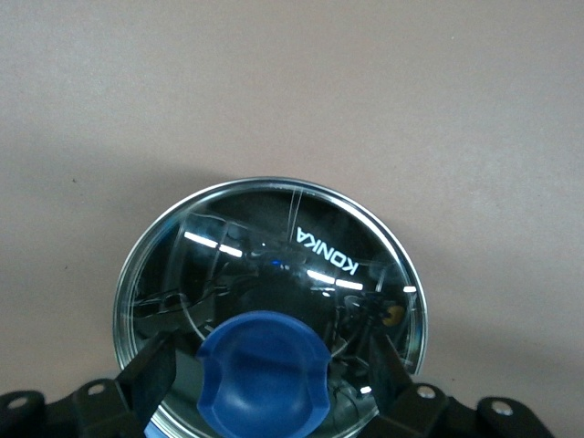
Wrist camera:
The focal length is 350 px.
Need depth of pixel (480, 71) from the camera. Report lengths in centimeters.
=> 25.2
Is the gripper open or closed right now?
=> It's open
Say whether pixel (266, 157) is located less than 20 centimeters from the camera that shot this. (yes/no)
=> no
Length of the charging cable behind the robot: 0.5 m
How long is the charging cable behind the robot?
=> The charging cable behind the robot is 0.5 m long.
closer to camera: pixel (547, 145) or the blue knob at pixel (263, 372)?
=> blue knob at pixel (263, 372)
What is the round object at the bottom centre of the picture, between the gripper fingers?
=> A glass lid with a knob
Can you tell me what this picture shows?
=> A round glass lid with a blue knob and the word KONKA on it sits on a plain beige surface, with a black gripper's fingers at the bottom edge.
